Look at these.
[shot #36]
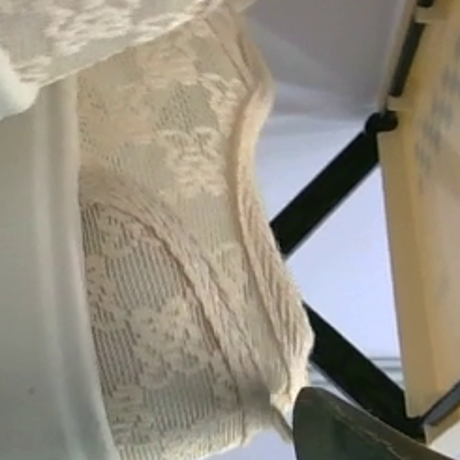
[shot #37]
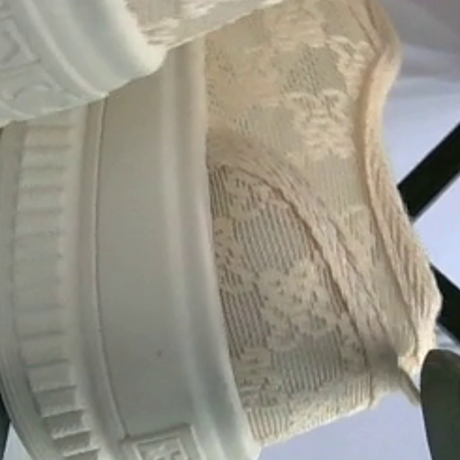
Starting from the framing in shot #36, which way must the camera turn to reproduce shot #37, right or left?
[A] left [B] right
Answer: A
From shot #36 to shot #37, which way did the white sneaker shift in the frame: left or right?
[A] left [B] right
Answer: B
